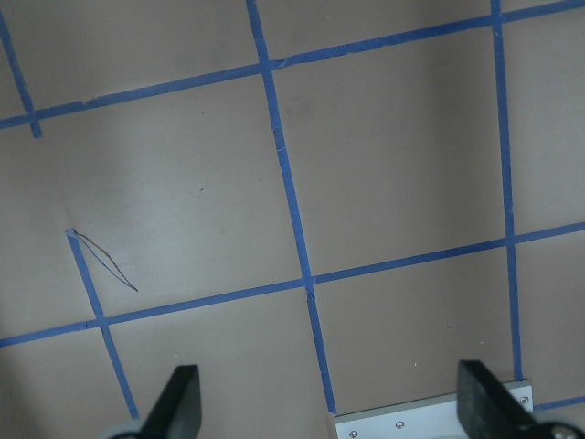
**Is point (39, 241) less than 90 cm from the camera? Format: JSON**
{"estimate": true}

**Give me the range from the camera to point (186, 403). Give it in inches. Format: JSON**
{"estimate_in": 5}

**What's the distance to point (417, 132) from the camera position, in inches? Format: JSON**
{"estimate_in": 18}

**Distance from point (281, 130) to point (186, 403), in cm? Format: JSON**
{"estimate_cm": 36}

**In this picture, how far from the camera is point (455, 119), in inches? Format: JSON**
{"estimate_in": 18}

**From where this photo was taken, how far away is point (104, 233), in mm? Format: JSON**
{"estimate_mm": 472}

